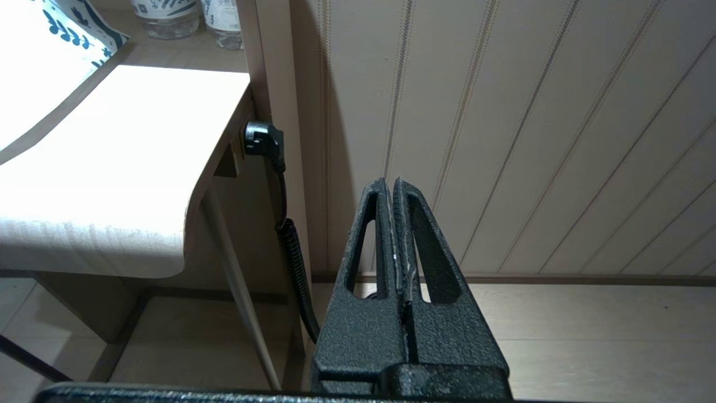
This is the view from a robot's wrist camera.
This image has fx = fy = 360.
| point (582, 99) range from camera | 0.593 meters |
| point (351, 112)/point (160, 106) closer to camera | point (160, 106) |
| distance from camera to point (103, 214) | 0.252 meters |
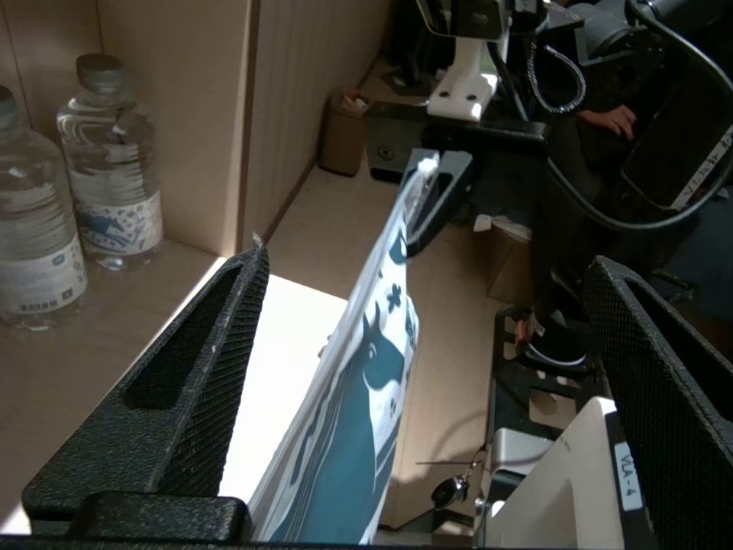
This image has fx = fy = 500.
| point (181, 232) range from camera | 0.514 meters |
| distance from camera to point (72, 386) | 0.387 meters |
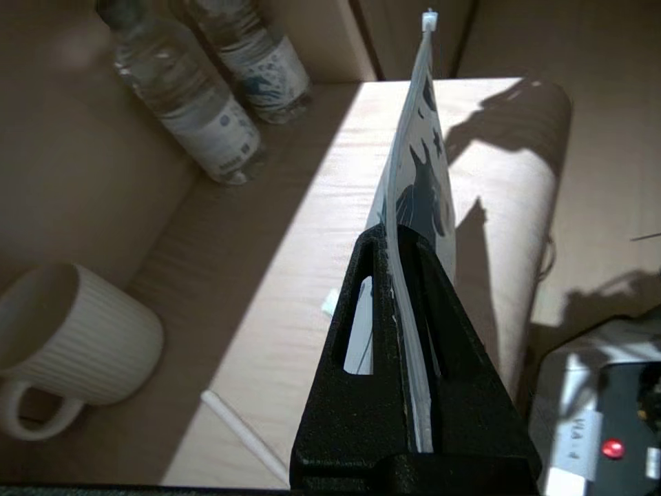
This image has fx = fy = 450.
| point (571, 448) range from camera | 0.687 meters |
| distance from camera to point (165, 50) | 0.356 meters |
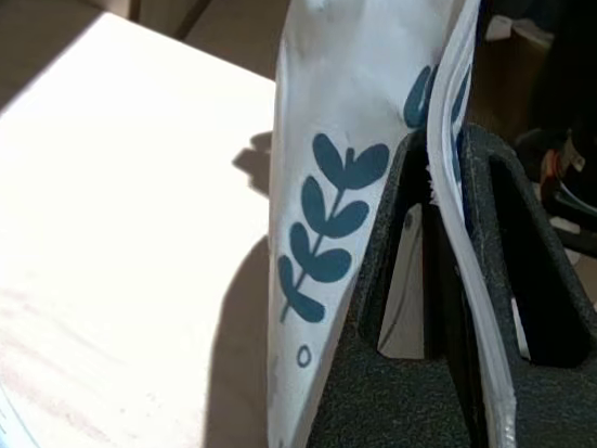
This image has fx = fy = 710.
| point (1, 127) range from camera | 0.407 meters |
| distance from camera to point (83, 51) | 0.457 meters |
